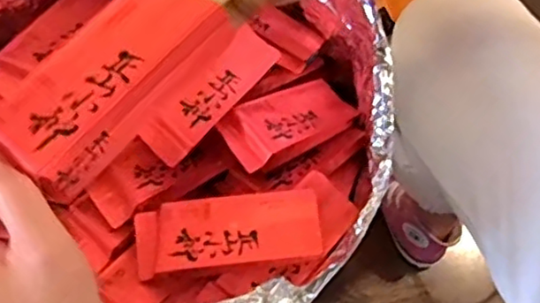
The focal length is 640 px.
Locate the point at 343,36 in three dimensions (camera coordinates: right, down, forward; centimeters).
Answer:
(6.5, -10.2, 56.4)

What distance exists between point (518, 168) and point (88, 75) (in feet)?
1.003

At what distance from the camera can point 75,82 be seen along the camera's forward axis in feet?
1.024

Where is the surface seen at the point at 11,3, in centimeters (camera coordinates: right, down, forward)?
(-21.4, -12.3, 53.8)

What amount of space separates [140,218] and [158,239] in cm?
2.7

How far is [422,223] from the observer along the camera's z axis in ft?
2.543

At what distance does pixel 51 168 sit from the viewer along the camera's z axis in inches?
11.33

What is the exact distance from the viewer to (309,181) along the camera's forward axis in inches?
19.39

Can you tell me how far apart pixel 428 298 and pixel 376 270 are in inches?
3.06

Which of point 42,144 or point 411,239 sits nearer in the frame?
point 42,144

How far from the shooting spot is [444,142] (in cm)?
47.7

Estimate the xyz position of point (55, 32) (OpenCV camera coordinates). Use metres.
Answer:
(-0.180, -0.100, 0.543)

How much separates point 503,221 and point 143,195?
27.4cm

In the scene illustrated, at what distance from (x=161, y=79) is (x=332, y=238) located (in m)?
0.238

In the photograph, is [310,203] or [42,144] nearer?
[42,144]

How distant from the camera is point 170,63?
1.033 ft

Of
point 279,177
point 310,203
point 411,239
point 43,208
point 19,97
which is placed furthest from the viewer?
point 411,239

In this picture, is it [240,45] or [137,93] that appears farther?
[240,45]

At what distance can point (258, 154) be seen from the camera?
0.500 meters

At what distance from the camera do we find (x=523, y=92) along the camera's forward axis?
0.446 metres

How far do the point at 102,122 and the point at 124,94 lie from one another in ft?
0.055

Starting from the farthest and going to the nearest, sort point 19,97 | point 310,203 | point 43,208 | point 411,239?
point 411,239 → point 310,203 → point 19,97 → point 43,208

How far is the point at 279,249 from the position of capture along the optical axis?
465 millimetres
